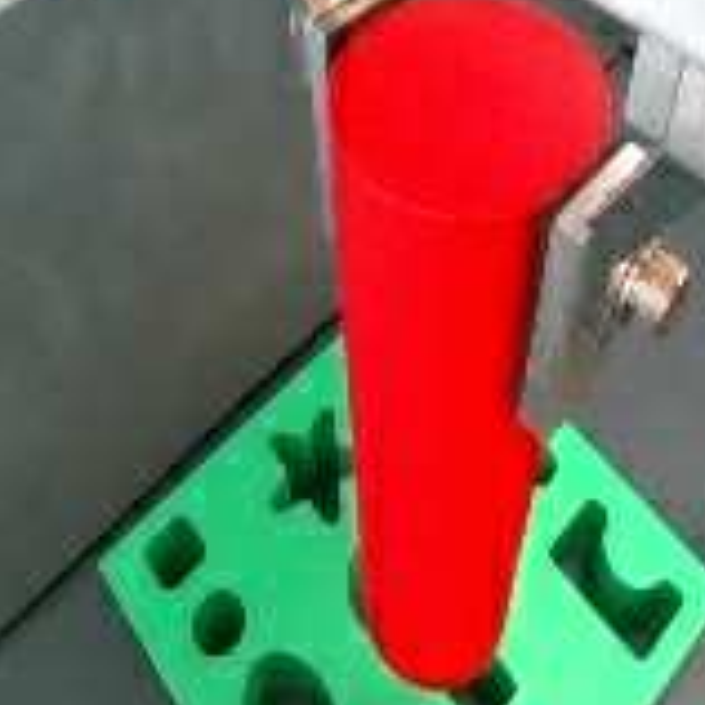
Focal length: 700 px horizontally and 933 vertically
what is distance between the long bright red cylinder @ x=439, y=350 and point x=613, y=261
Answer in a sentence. Between the long bright red cylinder @ x=439, y=350 and point x=613, y=261, the distance is 0.035 metres.
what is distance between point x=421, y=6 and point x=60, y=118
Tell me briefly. Between point x=421, y=6 and point x=60, y=118, the distance is 0.313 metres.
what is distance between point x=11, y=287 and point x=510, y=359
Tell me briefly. Between point x=11, y=287 and point x=510, y=359, the distance is 0.336 metres.
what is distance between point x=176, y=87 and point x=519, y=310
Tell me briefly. Between point x=176, y=87 and point x=519, y=310, the distance is 0.354 metres.
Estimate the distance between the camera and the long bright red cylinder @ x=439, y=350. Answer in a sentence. The distance between the lens and the long bright red cylinder @ x=439, y=350 is 0.133 metres.
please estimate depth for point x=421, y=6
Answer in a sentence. Relative to the camera, point x=421, y=6 sits at a depth of 0.147 metres.
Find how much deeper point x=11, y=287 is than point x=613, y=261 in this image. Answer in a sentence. Point x=11, y=287 is more remote from the camera than point x=613, y=261 by 0.283 metres.
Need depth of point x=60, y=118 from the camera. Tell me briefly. Point x=60, y=118 is at a depth of 0.404 metres.
